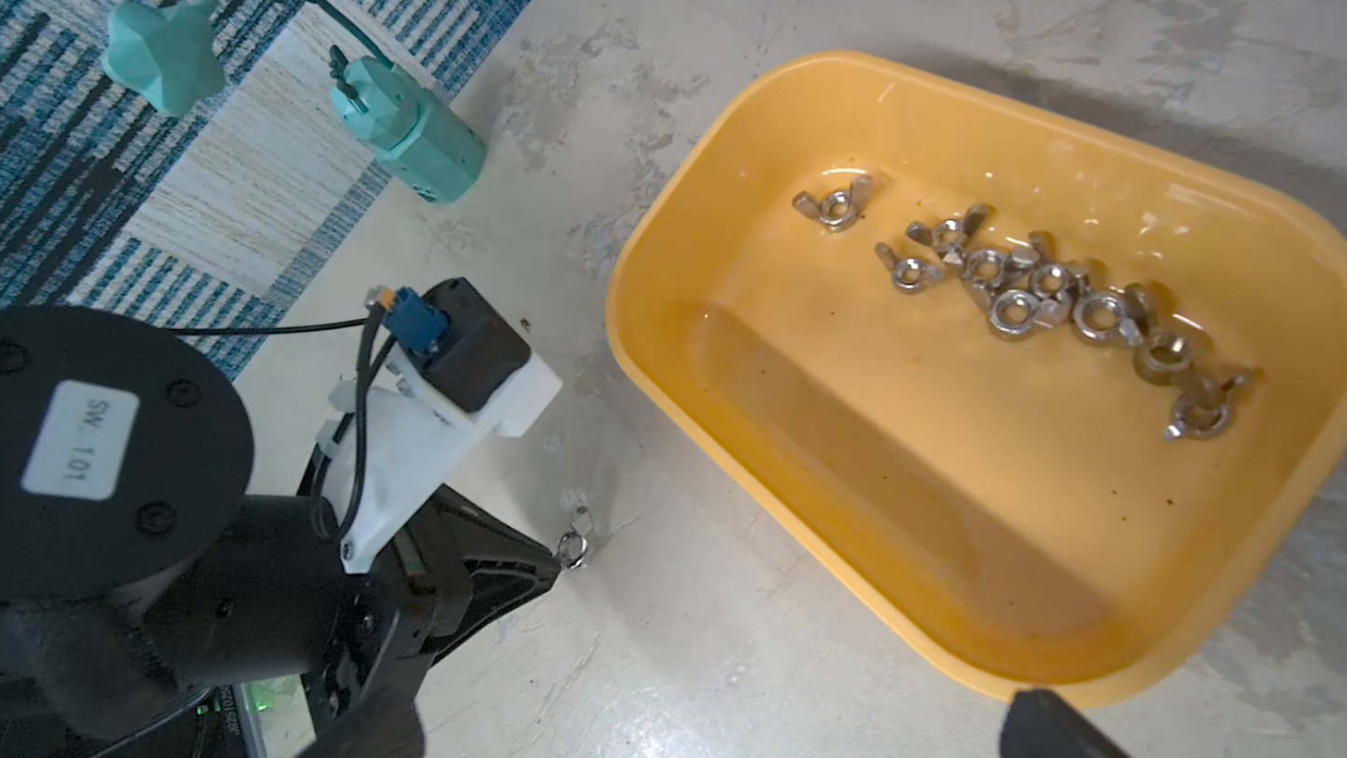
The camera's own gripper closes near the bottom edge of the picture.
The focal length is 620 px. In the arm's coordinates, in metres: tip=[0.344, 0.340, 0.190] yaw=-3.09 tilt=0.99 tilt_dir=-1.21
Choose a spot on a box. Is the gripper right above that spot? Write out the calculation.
Box: pixel (842, 451)
Where the gripper would land: (902, 717)
Gap right in the picture ≈ -0.013 m
Gap up in the picture ≈ 0.100 m
Picture right, in the arm's axes = (cos(yaw), sin(yaw)) = (cos(-3.09), sin(-3.09)) = (-0.999, -0.052)
Picture up, in the arm's axes = (-sin(yaw), cos(yaw)) = (0.052, -0.999)
Move = gap right × picture right + gap up × picture up = -0.013 × (-0.999, -0.052) + 0.100 × (0.052, -0.999) = (0.018, -0.099) m
Target = tip + move = (0.344, 0.340) + (0.018, -0.099) = (0.362, 0.241) m
Distance to move = √(0.018² + (-0.099)²) = 0.101 m
Lined up (within 0.02 m)? 0.101 ≥ 0.02, so no
